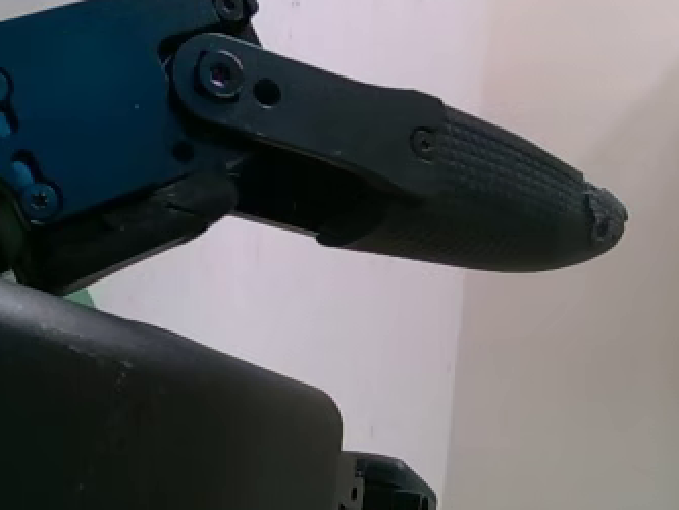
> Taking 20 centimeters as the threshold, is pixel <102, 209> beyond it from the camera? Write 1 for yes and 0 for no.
0
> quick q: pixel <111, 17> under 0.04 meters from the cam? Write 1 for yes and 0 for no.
0
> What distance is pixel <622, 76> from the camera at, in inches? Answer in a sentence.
Along the camera's viewing axis, pixel <622, 76> is 34.2 inches out.
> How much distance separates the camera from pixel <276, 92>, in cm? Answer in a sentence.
From the lens, pixel <276, 92> is about 9.1 centimeters away.
